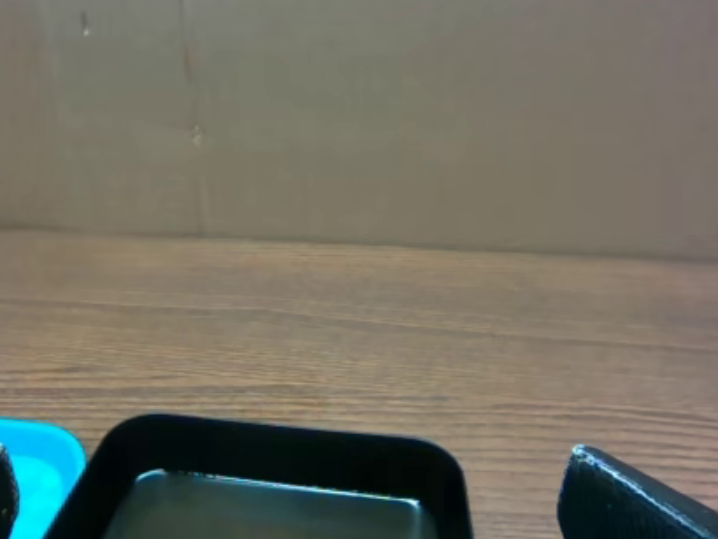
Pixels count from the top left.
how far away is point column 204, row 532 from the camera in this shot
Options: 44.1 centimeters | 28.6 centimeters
28.6 centimeters
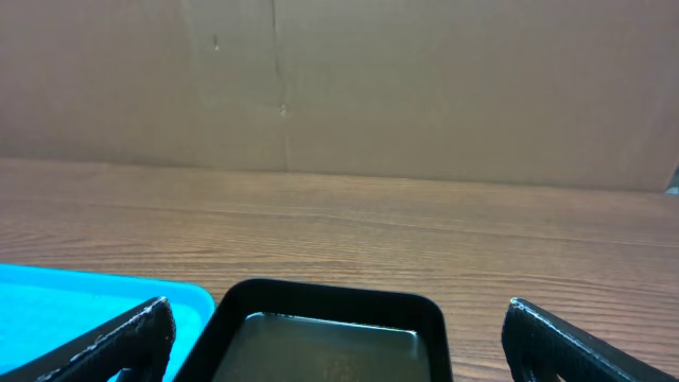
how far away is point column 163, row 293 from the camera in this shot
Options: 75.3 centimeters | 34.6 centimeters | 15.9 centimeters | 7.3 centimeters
34.6 centimeters
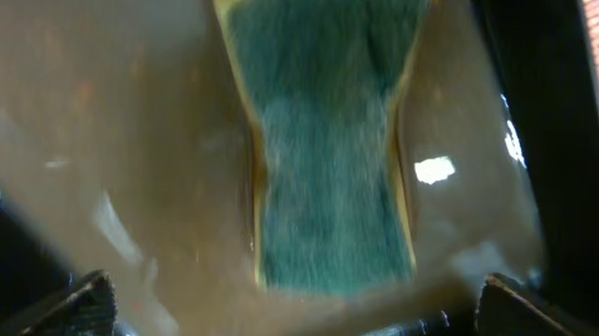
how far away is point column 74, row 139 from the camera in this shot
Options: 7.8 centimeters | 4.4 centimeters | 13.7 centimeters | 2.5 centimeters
13.7 centimeters
